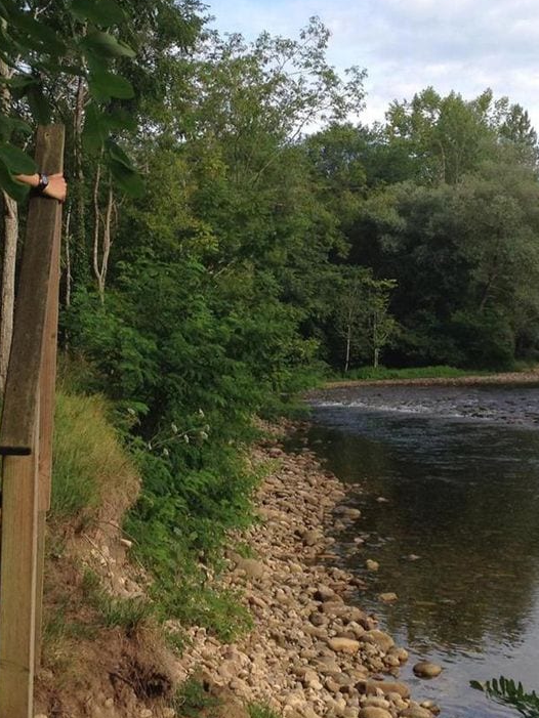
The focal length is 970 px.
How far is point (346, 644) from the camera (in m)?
8.297
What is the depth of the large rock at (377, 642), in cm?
856.2
